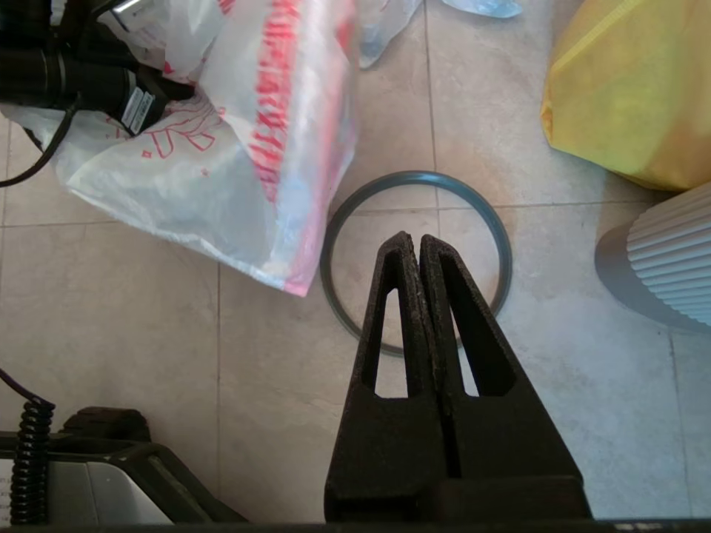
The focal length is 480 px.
Input: whether the surface at 601,44 is farther from the viewer than the surface at 9,219
Yes or no?
Output: No
Input: I'm trying to figure out how much farther back the surface at 30,192 is than the surface at 134,73. Any idea?
Output: Depth difference is 28.2 cm.
Input: The surface at 310,480: less than 130 cm from camera? Yes or no?
Output: Yes
Input: Is the surface at 653,163 farther from the camera than the surface at 39,344, or is it the other way around?
Output: The surface at 39,344 is the farther one.
